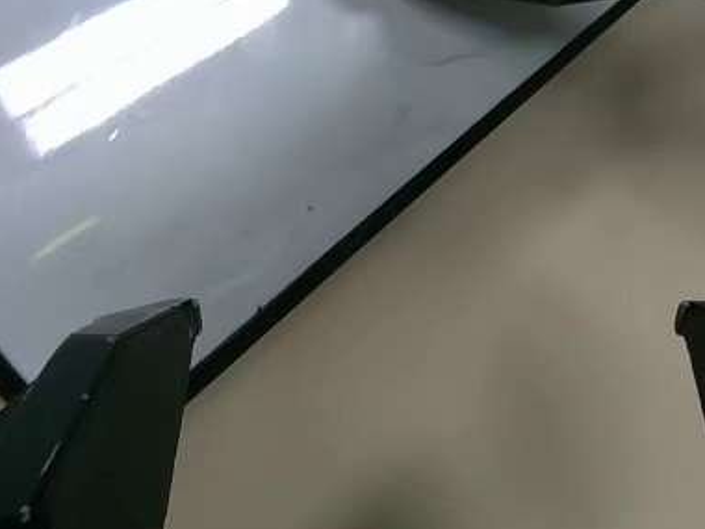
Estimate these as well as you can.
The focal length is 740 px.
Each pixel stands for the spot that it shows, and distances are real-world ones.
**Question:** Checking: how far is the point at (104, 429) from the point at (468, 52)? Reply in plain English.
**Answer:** The 3D distance between the point at (104, 429) and the point at (468, 52) comes to 17cm.

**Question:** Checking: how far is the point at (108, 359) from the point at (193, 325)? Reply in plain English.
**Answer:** The 3D distance between the point at (108, 359) and the point at (193, 325) comes to 3cm.

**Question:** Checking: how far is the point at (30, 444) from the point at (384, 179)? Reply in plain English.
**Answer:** The 3D distance between the point at (30, 444) and the point at (384, 179) comes to 14cm.

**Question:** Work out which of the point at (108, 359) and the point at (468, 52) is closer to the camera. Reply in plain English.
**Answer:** Comparing the point at (108, 359) and the point at (468, 52), the smaller distance from the camera belongs to the point at (108, 359).

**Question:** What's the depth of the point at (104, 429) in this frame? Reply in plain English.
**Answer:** The camera sees the point at (104, 429) at a depth of 7cm.

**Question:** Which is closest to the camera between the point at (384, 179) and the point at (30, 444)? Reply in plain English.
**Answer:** Looking at the point at (384, 179) and the point at (30, 444), what sits nearer the lens is the point at (30, 444).

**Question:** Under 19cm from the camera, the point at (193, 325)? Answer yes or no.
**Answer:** Yes.

